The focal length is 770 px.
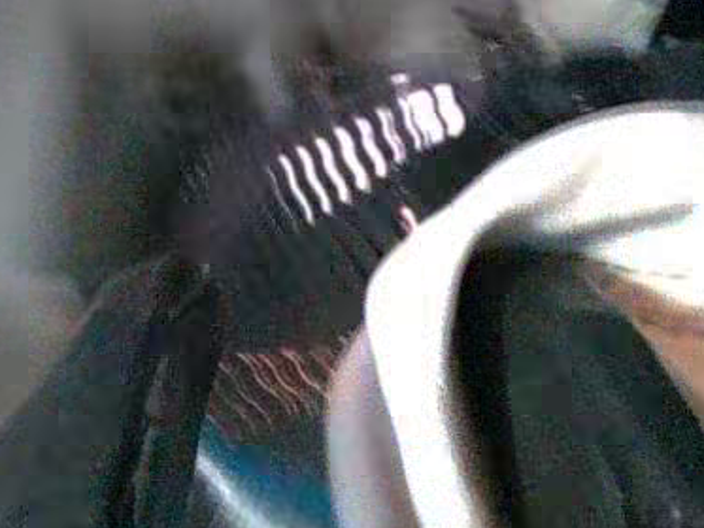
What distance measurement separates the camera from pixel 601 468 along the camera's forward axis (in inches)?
2.67

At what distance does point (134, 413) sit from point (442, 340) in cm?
3.4

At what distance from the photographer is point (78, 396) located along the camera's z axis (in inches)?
2.60

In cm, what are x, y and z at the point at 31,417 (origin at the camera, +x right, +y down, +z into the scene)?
(-2.8, 1.3, 6.5)

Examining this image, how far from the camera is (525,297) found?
0.08m

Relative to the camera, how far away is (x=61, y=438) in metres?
0.06

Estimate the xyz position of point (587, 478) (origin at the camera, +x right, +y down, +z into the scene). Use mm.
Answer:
(20, 18, 70)

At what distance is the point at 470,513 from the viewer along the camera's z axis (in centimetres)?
8.1

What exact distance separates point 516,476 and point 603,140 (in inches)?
1.54

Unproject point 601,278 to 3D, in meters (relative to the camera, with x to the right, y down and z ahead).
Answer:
(0.029, 0.001, 0.094)

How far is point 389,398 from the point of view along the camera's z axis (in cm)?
8.9

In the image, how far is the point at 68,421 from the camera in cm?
6.4

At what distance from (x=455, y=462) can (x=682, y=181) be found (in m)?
0.04

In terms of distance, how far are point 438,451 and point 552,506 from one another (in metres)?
0.01

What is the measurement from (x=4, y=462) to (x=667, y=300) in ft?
0.26

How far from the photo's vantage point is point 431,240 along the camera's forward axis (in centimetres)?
8.9

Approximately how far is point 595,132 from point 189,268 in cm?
5.0

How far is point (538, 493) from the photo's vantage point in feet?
0.25
